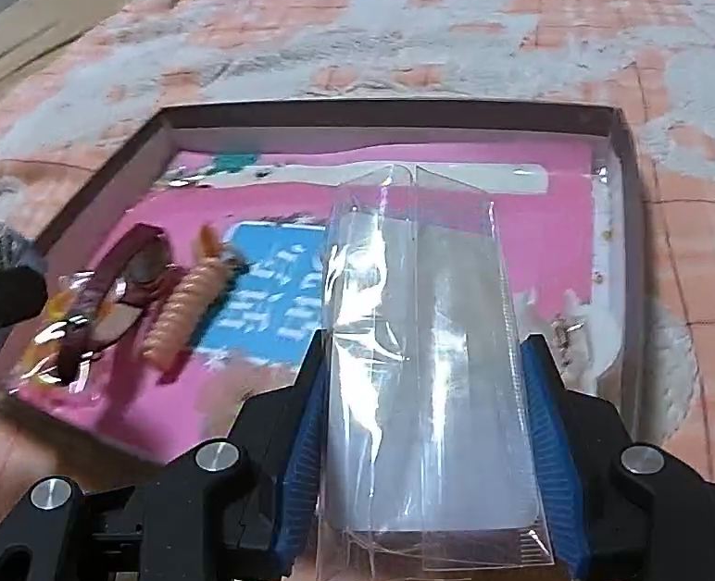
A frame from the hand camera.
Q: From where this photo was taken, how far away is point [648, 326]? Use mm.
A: 210mm
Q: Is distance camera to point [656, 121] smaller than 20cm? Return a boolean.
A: False
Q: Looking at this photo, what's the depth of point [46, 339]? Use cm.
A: 26.3cm
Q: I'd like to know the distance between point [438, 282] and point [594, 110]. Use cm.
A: 20.6cm
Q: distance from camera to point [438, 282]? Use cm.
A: 12.0cm
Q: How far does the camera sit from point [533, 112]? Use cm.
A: 28.5cm
